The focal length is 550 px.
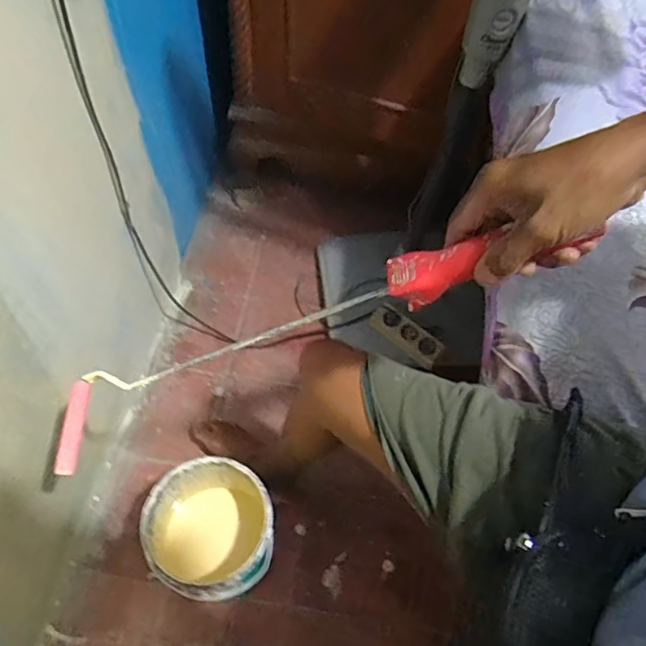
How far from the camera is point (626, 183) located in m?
0.297

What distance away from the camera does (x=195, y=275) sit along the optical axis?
1295 mm

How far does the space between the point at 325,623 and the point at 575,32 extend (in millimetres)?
947

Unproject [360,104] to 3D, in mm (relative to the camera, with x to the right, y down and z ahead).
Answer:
(83, -481, 1202)

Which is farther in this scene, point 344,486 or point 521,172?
point 344,486

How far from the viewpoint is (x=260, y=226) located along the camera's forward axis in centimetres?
142.1

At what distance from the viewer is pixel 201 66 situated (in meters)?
1.248

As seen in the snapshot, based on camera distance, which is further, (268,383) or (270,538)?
(268,383)

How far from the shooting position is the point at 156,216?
1129 millimetres

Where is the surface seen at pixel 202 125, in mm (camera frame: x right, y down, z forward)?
(-289, -476, 1315)

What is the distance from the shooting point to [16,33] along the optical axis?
1.936 feet

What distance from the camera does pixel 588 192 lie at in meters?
0.300

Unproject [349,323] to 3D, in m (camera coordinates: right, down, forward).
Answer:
(0.056, 0.001, 1.157)

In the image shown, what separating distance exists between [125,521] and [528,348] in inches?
30.68

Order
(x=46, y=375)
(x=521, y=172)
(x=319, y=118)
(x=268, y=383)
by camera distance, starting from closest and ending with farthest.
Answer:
(x=521, y=172) → (x=46, y=375) → (x=268, y=383) → (x=319, y=118)

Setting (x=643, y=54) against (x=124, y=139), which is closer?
(x=643, y=54)

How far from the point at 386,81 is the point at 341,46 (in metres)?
0.115

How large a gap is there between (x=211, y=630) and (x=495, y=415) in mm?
665

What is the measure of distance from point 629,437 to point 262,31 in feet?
3.458

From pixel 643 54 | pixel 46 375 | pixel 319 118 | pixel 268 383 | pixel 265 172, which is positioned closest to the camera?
pixel 643 54

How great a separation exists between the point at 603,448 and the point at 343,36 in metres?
0.964

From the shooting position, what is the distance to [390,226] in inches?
57.37

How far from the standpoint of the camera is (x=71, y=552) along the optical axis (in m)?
0.948
